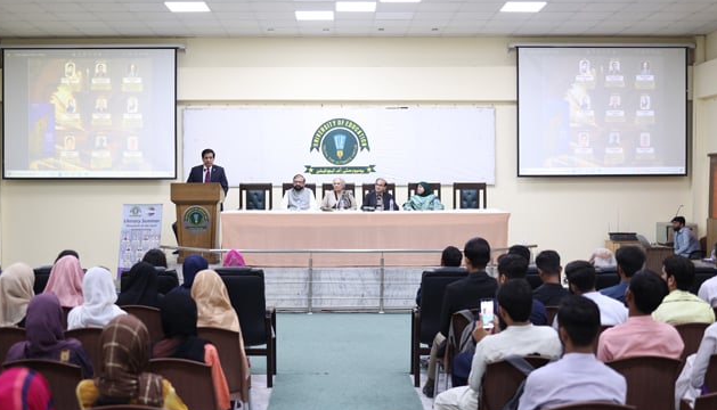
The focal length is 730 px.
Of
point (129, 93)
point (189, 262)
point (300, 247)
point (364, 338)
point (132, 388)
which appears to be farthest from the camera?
point (129, 93)

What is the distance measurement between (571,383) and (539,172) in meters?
10.6

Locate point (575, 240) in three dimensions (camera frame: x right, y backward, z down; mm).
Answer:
(3844, -13004, 638)

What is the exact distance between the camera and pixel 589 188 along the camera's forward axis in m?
13.0

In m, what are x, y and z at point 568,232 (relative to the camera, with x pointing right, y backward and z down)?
(3.73, -13.02, 0.50)

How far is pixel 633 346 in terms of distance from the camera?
325 cm

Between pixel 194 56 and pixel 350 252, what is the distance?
5738mm

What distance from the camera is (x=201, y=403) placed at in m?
3.08

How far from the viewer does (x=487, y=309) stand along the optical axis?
11.1 ft

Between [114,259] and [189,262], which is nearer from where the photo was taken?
[189,262]

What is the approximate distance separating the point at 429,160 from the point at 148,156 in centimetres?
484

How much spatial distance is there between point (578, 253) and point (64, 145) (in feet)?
30.1

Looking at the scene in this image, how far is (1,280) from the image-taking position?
421 cm

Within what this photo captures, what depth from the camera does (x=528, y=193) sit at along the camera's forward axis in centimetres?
1294

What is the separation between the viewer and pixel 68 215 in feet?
41.8

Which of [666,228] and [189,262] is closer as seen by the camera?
[189,262]

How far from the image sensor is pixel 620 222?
513 inches

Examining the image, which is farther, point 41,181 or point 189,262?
point 41,181

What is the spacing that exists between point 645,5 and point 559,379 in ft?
31.8

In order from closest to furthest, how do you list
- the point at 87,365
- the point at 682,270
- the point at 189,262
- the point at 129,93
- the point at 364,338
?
the point at 87,365, the point at 682,270, the point at 189,262, the point at 364,338, the point at 129,93

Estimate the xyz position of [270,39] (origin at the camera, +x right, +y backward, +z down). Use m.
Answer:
(-1.53, -12.72, -2.89)

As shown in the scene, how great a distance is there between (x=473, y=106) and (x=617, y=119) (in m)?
2.47

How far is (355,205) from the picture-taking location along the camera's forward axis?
33.9 ft
